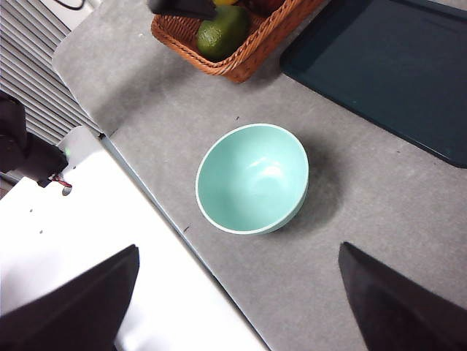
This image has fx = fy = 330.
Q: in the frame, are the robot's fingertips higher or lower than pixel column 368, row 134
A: lower
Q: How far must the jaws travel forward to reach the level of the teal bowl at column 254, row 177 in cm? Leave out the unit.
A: 24.8
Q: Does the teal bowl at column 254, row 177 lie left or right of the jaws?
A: right
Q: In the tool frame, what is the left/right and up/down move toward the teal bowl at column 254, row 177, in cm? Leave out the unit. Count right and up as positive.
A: [1.7, -6.8]
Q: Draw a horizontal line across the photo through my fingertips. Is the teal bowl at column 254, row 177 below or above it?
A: above
